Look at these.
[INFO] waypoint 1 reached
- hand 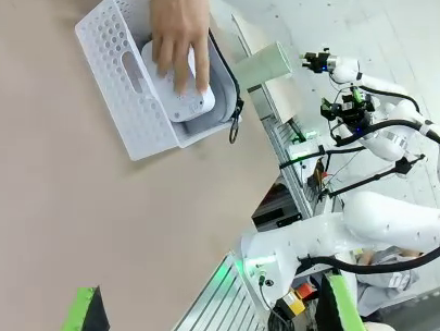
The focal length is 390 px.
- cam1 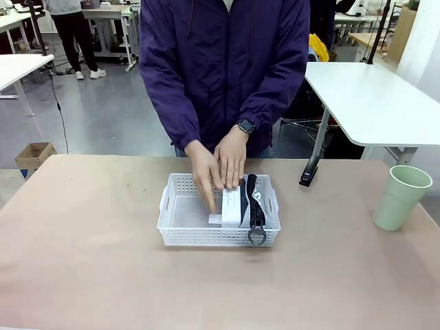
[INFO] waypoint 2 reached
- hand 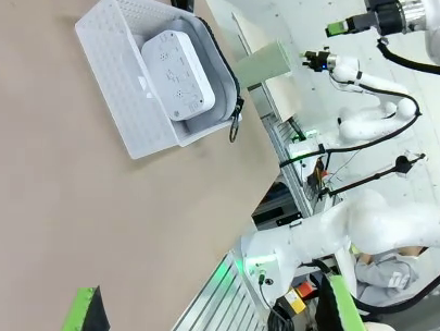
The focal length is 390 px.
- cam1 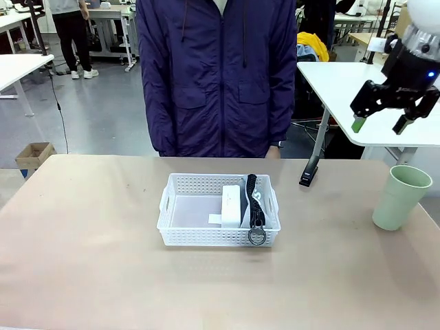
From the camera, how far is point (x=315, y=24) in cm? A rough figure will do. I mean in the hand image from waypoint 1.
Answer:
339
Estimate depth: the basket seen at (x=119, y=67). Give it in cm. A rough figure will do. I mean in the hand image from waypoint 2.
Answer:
45
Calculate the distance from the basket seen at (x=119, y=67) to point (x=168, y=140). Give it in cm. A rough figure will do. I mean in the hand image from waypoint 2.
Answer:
11
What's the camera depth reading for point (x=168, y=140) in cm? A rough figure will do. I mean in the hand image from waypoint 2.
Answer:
45
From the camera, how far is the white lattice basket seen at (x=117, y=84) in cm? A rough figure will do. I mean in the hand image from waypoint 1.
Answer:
46
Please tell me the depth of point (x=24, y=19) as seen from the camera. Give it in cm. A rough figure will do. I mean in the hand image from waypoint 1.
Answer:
38
